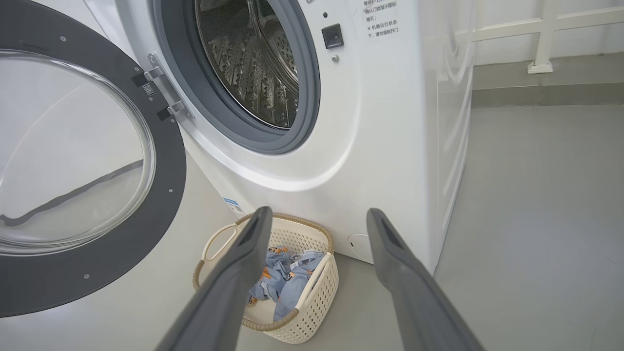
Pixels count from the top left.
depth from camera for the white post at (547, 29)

Approx. 0.721 m

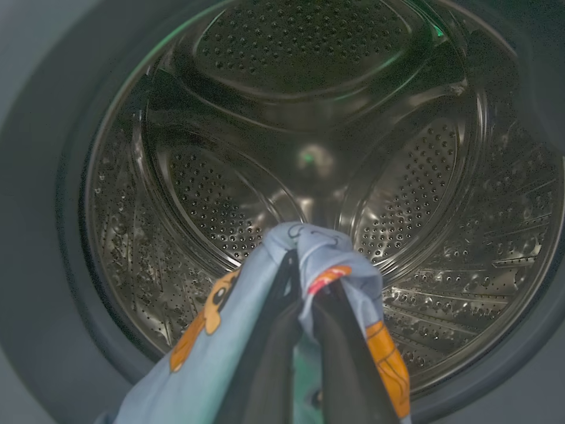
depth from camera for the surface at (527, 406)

Approx. 0.157 m

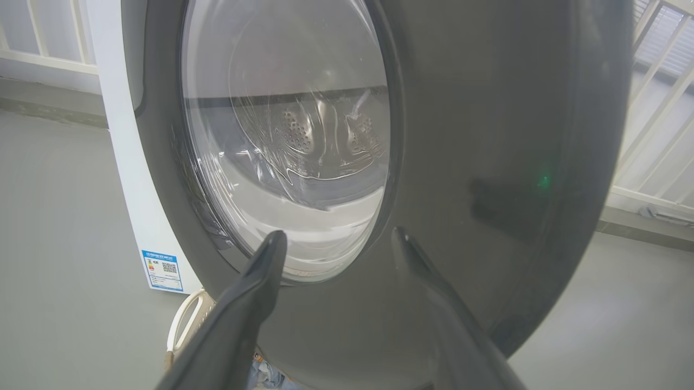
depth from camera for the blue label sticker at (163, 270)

Approx. 0.512 m

